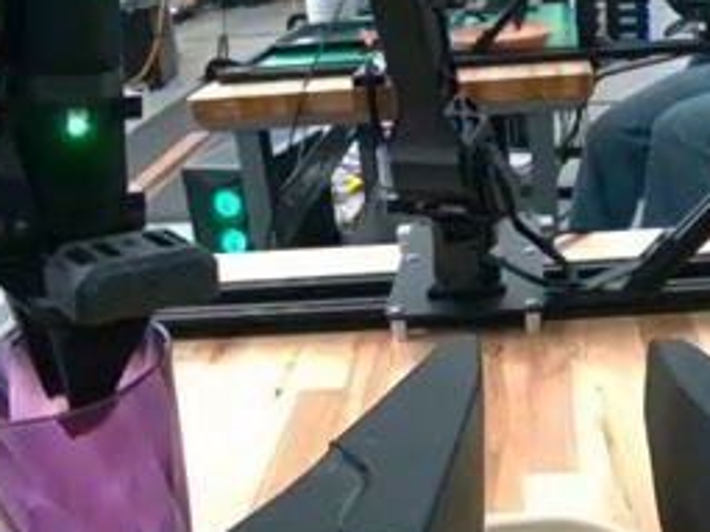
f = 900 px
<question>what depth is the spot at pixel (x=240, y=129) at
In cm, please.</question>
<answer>174.3 cm</answer>
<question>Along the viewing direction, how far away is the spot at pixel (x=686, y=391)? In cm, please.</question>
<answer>8.4 cm</answer>
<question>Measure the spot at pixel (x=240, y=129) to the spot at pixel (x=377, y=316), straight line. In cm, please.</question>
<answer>106.8 cm</answer>
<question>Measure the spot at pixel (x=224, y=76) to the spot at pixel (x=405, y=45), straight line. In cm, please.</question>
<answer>134.3 cm</answer>
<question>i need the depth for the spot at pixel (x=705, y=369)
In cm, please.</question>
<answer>9.1 cm</answer>
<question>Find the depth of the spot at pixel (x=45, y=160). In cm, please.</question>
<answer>35.7 cm</answer>
